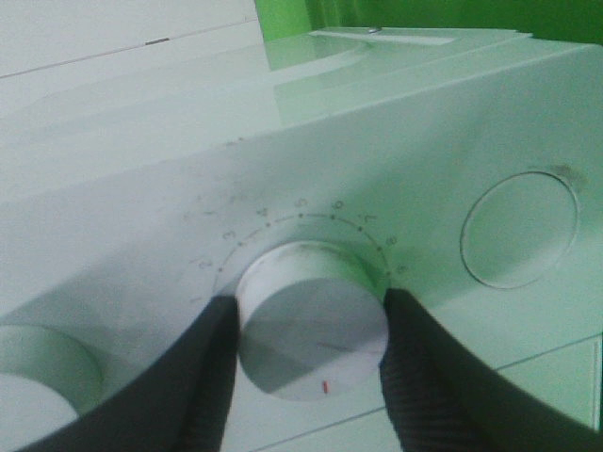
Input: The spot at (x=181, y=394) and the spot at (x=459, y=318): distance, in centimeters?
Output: roughly 9.1 cm
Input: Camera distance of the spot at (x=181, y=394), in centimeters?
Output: About 7.4 cm.
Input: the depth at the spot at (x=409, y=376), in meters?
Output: Somewhere near 0.091 m.
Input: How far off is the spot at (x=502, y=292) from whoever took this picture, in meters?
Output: 0.138 m.
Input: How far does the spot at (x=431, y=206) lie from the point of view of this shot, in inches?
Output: The depth is 4.8 in.
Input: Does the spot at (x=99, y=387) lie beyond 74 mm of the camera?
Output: Yep
